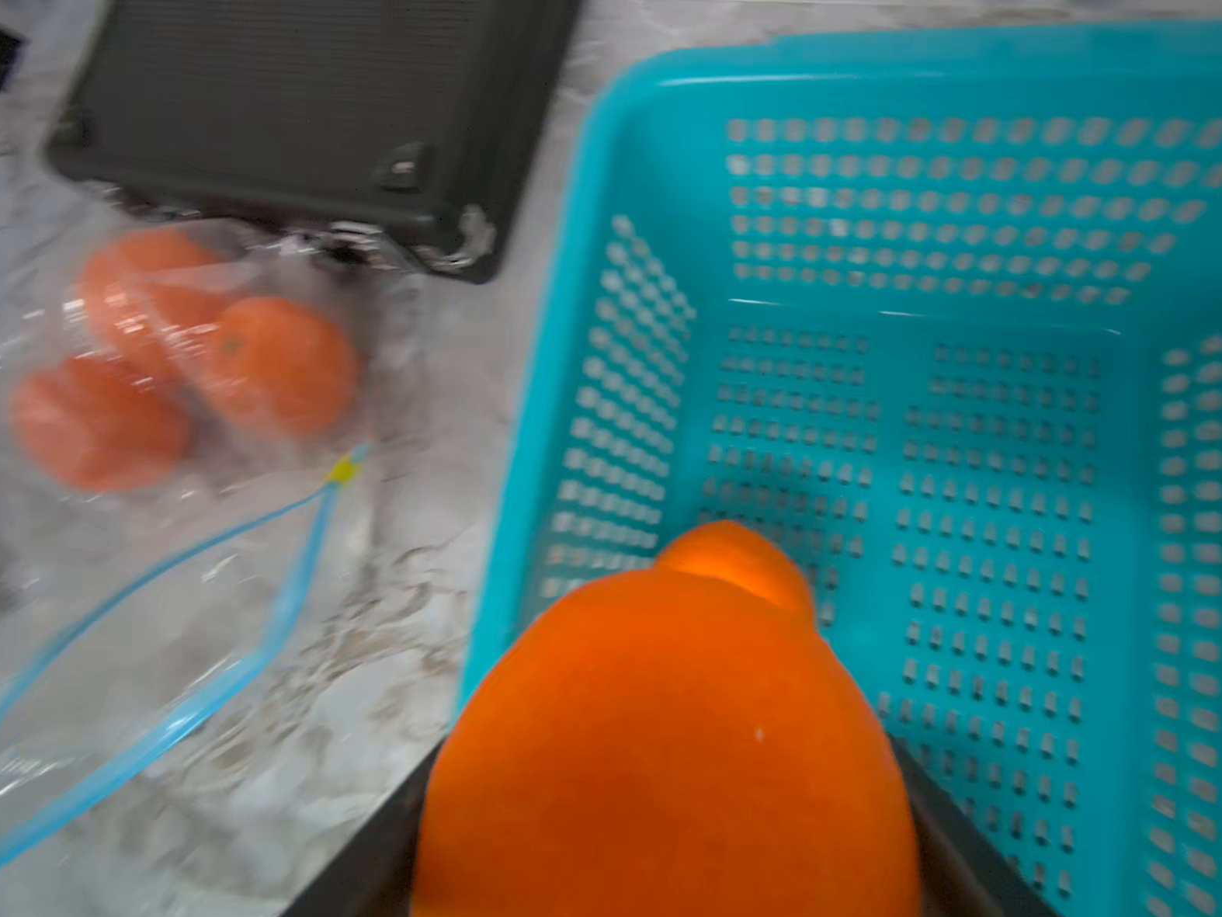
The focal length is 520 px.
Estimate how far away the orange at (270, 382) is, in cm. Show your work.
Real size ≈ 7.0 cm
Opposite edges: (244, 428), (313, 312)
Size in the image = √((313 − 244)² + (428 − 312)²) = 135 px
Depth = focal length × real size ÷ size in the image = 520 × 7.0 ÷ 135 = 27.0 cm
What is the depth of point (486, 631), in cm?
15.9
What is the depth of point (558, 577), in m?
0.18
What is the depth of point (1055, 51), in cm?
15.5
